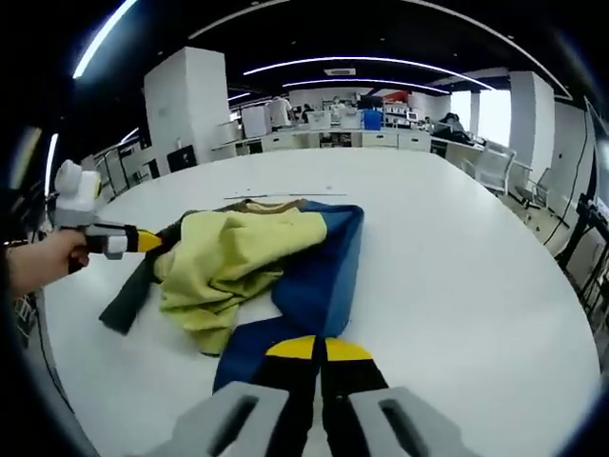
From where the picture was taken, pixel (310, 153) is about 79 cm away.
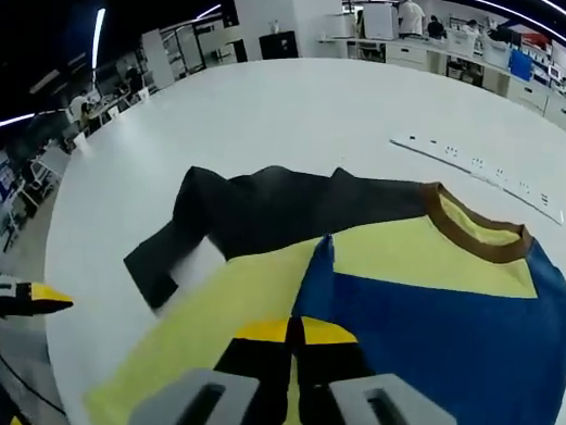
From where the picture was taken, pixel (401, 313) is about 13 cm away.
